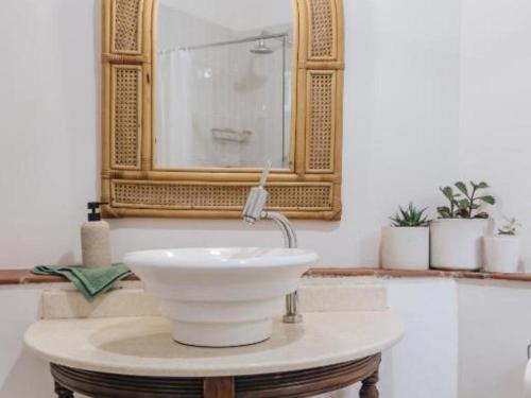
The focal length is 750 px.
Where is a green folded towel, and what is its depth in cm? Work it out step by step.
Position in the image: (87, 277)
Endpoints: (32, 272), (130, 274)
Span in the image = √((130 − 32)² + (274 − 272)²) = 98 px
Real span ≈ 24.7 cm
Depth = focal length × real span ÷ span in the image = 750 × 24.7 ÷ 98 = 189.0 cm
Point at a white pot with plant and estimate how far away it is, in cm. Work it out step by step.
Position in the image: (460, 228)
Endpoints: (450, 269), (473, 182)
Span in the image = √((473 − 450)² + (269 − 182)²) = 90 px
Real span ≈ 24.9 cm
Depth = focal length × real span ÷ span in the image = 750 × 24.9 ÷ 90 = 207.5 cm
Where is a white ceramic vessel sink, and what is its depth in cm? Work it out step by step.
Position in the image: (221, 290)
Endpoints: (147, 290), (297, 286)
Span in the image = √((297 − 147)² + (290 − 286)²) = 150 px
Real span ≈ 32.3 cm
Depth = focal length × real span ÷ span in the image = 750 × 32.3 ÷ 150 = 161.5 cm
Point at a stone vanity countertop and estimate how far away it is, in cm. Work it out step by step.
Position in the image: (209, 362)
Endpoints: (28, 346), (400, 336)
Span in the image = √((400 − 28)² + (346 − 336)²) = 372 px
Real span ≈ 83.1 cm
Depth = focal length × real span ÷ span in the image = 750 × 83.1 ÷ 372 = 167.5 cm
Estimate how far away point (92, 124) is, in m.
2.084
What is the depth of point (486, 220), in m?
2.114
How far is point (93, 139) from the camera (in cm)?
208.4
